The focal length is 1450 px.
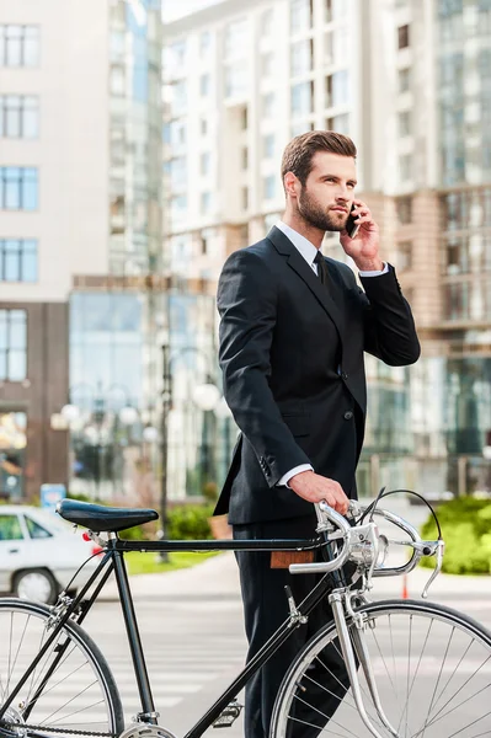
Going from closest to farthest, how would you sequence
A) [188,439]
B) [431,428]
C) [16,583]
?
[16,583] → [188,439] → [431,428]

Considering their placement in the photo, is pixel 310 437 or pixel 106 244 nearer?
pixel 310 437

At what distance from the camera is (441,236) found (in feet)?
242

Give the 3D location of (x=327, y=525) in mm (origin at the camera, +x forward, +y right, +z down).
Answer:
(3684, 209, 398)

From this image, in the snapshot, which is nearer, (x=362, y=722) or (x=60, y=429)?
(x=362, y=722)

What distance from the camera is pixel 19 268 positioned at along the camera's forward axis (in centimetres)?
5834

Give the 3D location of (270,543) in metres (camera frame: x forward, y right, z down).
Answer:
(3.79, 0.06, 0.45)

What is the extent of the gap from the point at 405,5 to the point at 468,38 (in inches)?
178

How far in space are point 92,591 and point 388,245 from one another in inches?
2773

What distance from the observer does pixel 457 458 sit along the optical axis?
67438 mm

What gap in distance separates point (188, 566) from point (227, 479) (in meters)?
21.3

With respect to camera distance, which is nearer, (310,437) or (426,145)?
(310,437)

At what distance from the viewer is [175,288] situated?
59.4 m

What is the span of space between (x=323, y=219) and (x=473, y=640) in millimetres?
1322

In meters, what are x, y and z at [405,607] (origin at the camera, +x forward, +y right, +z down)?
(3.52, 0.39, 0.58)

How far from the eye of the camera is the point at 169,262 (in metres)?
65.7

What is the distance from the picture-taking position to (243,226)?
7681 cm

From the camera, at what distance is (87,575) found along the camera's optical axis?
4.34 m

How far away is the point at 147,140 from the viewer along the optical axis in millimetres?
60375

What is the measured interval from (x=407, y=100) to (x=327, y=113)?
4.77 metres

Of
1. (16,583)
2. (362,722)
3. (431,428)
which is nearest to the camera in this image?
(362,722)

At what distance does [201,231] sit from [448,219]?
12.9 m

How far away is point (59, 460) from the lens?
5681 cm
